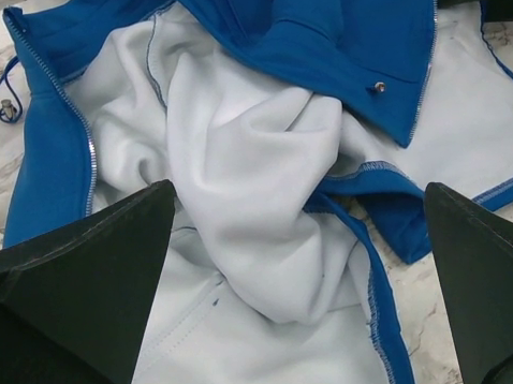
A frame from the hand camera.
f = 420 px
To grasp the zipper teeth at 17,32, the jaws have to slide left.
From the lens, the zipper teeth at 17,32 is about 13.1 in away.
